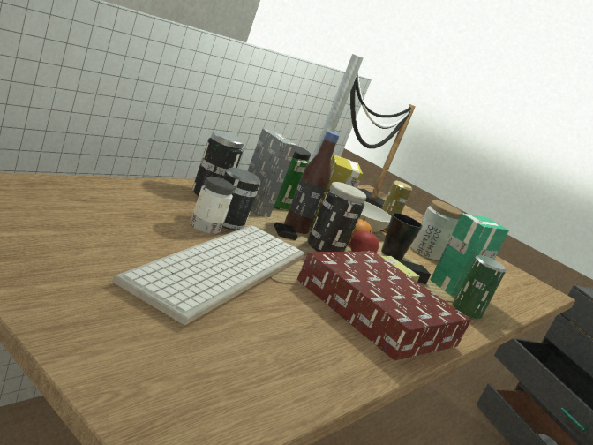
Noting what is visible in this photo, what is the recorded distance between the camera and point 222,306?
947 millimetres

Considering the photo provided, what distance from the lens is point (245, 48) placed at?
160.6 centimetres

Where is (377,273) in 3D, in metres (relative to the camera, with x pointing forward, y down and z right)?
(1.144, 0.094, 0.150)

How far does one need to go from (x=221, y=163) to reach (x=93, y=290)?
0.532 m

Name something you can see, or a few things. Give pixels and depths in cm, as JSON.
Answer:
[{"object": "box", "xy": [270, 169], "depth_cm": 135.5}, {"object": "keyboard", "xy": [208, 273], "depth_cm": 99.0}, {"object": "jar", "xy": [212, 206], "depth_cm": 116.1}]

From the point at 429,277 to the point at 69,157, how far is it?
2.764 ft

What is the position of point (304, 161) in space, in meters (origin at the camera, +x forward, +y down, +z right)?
(1.451, -0.144, 0.020)

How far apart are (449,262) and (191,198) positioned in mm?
586

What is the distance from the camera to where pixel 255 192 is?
4.062 ft

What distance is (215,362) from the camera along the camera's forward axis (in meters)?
0.803

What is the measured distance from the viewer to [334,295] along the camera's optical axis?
3.510 ft

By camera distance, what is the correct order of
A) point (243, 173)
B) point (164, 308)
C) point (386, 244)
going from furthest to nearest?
point (386, 244) > point (243, 173) > point (164, 308)

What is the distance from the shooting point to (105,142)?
1428 millimetres

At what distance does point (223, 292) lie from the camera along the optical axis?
3.127ft

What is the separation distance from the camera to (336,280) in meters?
1.068

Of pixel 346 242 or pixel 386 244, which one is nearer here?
pixel 346 242

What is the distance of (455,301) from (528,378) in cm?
112.3

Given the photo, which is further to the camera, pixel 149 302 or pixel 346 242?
pixel 346 242
